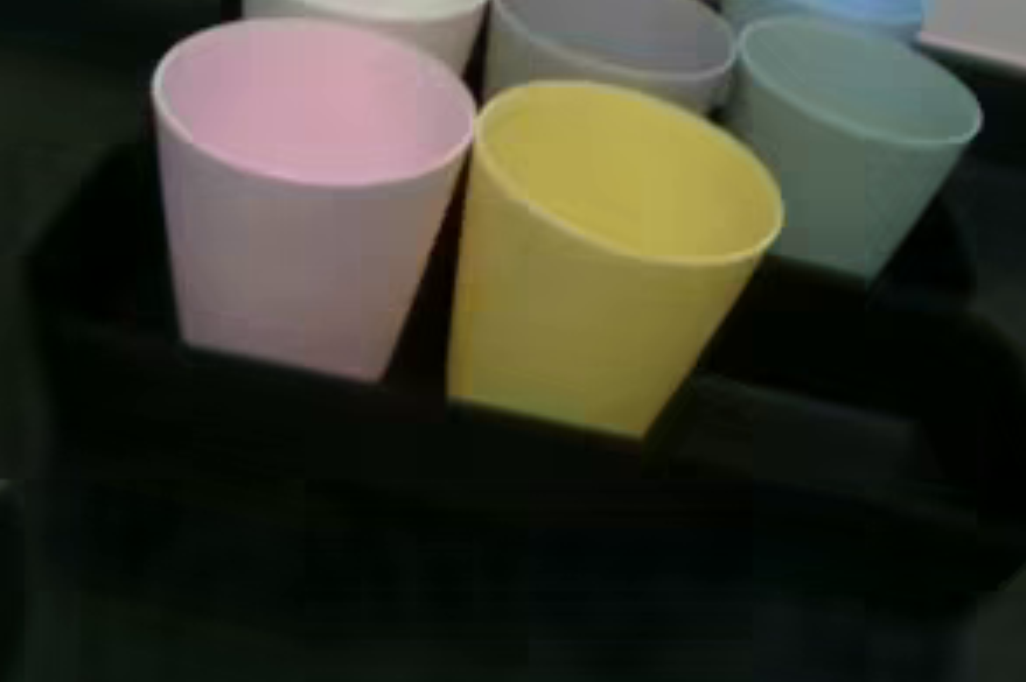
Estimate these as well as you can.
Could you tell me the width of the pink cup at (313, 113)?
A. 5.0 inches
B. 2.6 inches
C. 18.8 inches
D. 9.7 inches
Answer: B
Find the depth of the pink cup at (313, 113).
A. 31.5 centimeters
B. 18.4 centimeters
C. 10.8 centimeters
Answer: A
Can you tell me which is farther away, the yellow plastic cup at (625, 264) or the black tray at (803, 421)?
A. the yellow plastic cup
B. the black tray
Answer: B
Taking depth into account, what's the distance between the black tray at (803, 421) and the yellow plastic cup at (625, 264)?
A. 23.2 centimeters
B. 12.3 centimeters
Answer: B
